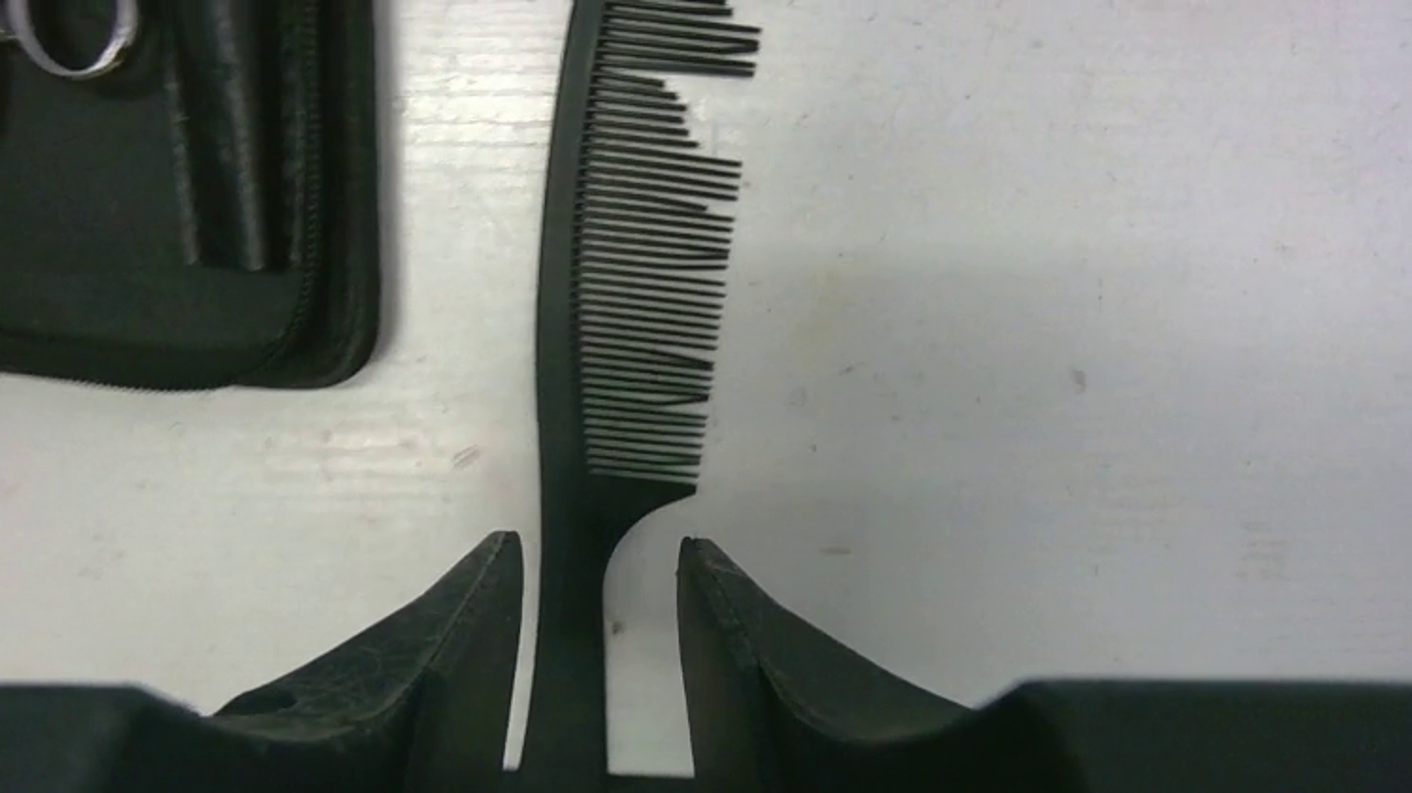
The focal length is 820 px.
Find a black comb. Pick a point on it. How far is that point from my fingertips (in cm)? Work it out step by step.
Where the fingertips would meet: pixel (597, 551), depth ≈ 14.9 cm
Black comb: pixel (634, 225), depth ≈ 15.8 cm
Ahead = object depth − fingertip depth = 15.8 − 14.9 = 0.9 cm
Right of the fingertips ≈ 0.7 cm
Down from the fingertips ≈ -6.2 cm
Straight-line distance = √(ahead² + right² + down²) = √(0.9² + 0.7² + (-6.2)²) = 6.3 cm
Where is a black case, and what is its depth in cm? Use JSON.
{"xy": [40, 281], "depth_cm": 16.2}
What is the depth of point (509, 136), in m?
0.15
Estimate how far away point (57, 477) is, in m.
0.18
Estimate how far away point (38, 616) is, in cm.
18.9
